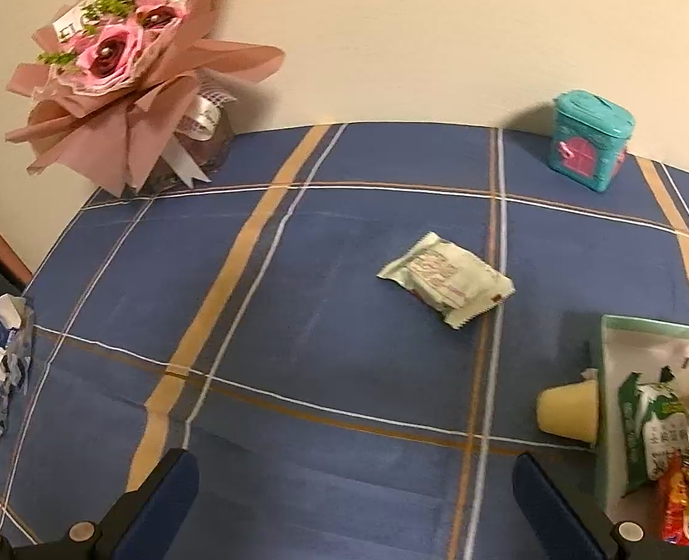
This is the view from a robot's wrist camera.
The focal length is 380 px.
(1) Please determine whether the spot at [75, 316] is closer to the camera than the spot at [616, 350].
Solution: no
(2) which is nearer, the spot at [202, 184] or the spot at [463, 239]
Solution: the spot at [463, 239]
(3) Which one is closer up, the spot at [567, 447] or the spot at [219, 96]?
Solution: the spot at [567, 447]
(4) Estimate how far from the lens the spot at [634, 151] is. Answer in mm.
Solution: approx. 365 mm
